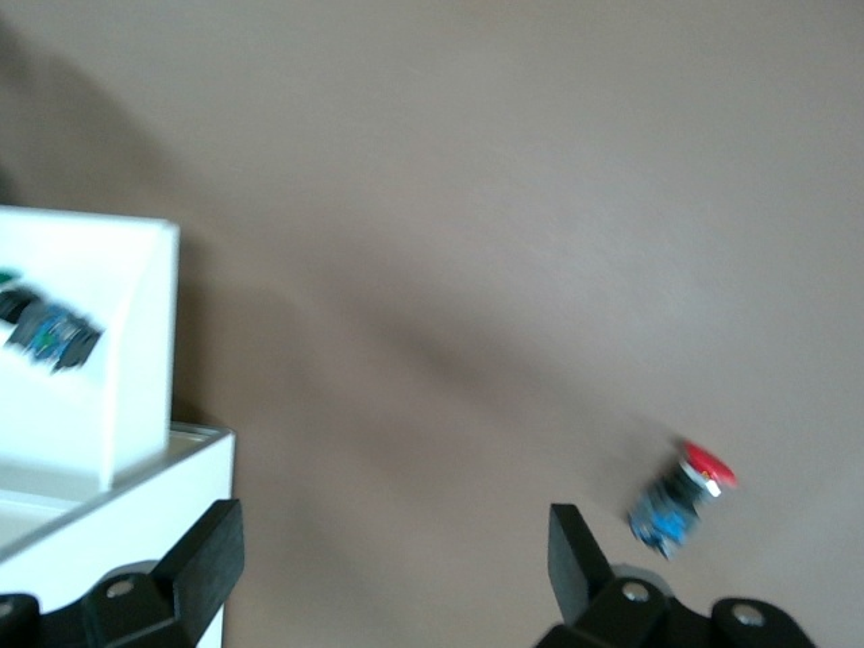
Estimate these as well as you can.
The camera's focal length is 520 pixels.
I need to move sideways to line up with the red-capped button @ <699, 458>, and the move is twenty centimetres to the right.
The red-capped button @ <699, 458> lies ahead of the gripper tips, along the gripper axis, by twenty centimetres.
